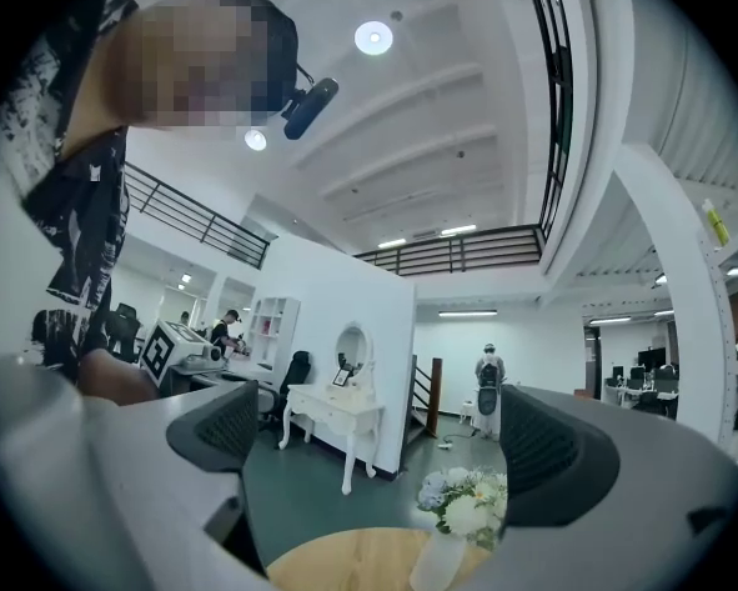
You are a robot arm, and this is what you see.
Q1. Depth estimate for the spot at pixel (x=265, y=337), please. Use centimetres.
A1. 324.5 cm

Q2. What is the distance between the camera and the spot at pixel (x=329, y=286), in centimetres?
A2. 288.4 cm

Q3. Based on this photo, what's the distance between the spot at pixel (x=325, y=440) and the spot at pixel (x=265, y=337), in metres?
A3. 2.110 m

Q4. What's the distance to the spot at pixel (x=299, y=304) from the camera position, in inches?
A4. 124.9 in

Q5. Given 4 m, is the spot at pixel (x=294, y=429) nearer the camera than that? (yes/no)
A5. yes

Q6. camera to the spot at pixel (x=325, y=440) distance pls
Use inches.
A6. 80.2 in

